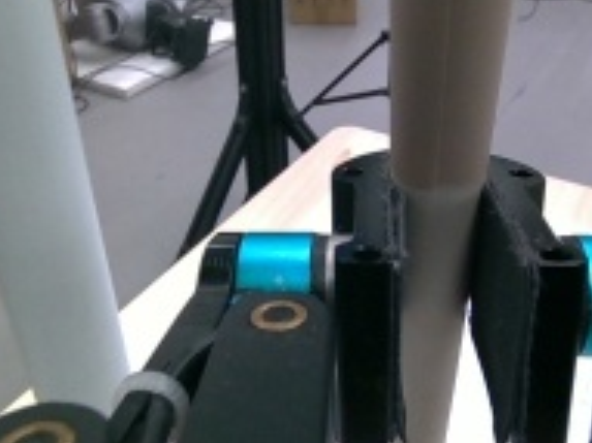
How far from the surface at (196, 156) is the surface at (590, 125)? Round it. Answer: 4 feet
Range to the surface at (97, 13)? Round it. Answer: 8 feet
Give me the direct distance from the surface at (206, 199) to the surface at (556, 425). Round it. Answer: 5 feet
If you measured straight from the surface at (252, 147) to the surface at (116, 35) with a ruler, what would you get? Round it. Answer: 4 feet
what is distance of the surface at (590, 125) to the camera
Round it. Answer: 7 feet
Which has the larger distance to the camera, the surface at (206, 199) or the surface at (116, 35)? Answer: The surface at (116, 35)
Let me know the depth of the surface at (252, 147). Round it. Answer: 5 feet
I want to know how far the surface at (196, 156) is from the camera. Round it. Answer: 6 feet
